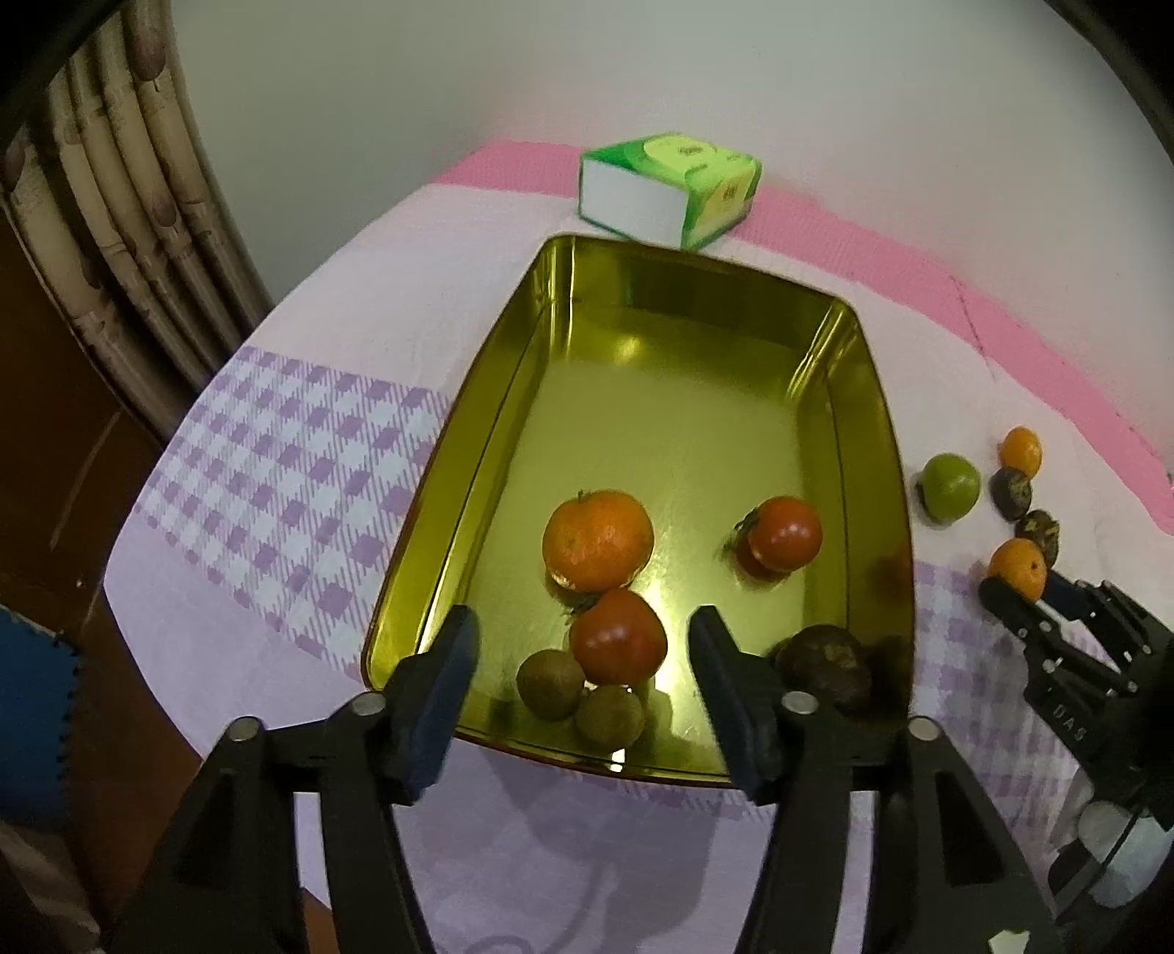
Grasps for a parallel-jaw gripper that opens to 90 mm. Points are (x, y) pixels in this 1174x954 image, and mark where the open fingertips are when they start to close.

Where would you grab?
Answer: [[738, 603], [805, 496]]

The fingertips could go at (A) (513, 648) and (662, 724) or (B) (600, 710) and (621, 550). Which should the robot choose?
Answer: A

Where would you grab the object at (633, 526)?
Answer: [[528, 612], [693, 638]]

